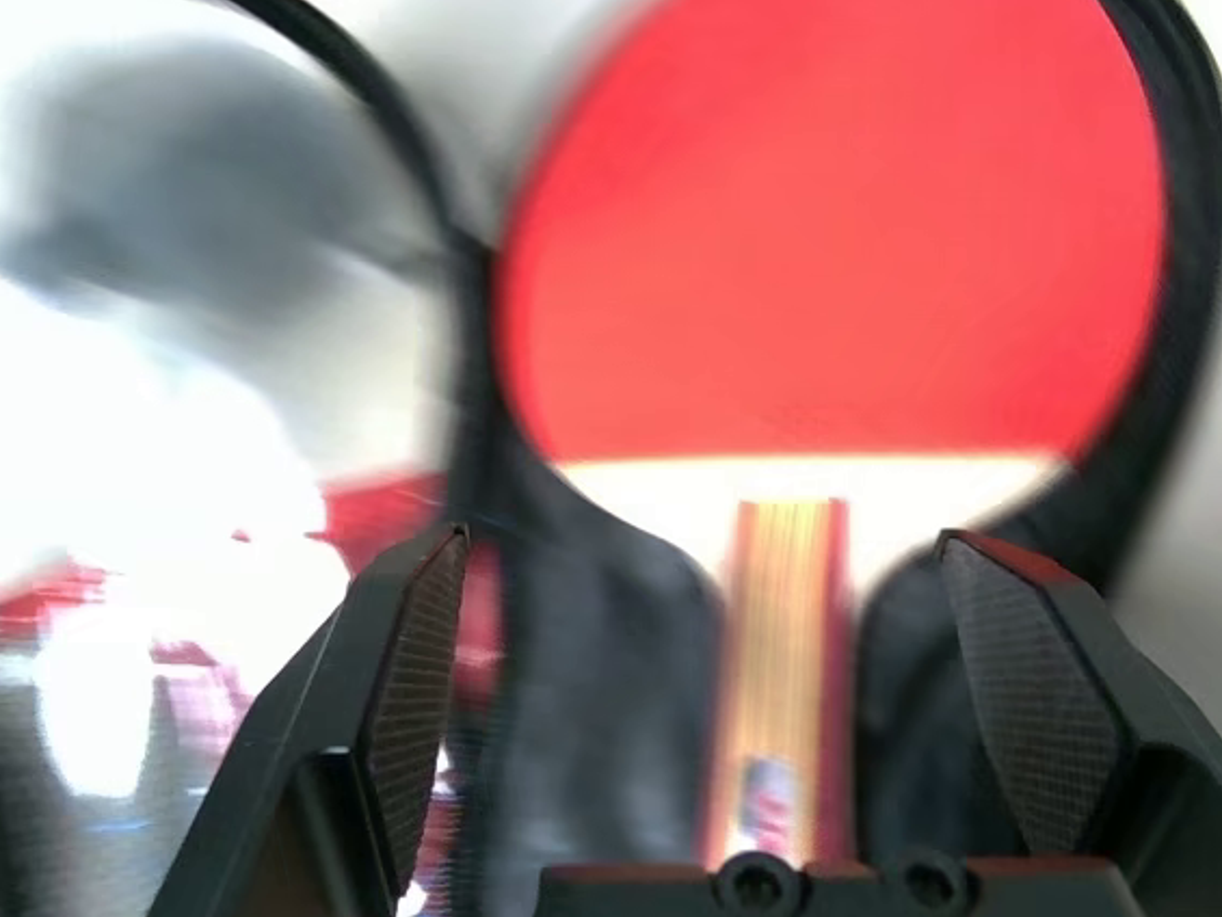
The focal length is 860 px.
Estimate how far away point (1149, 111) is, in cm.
19.1
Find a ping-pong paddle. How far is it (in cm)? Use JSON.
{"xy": [831, 264], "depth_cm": 20.9}
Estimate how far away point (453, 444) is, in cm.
24.2
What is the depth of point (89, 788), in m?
0.264
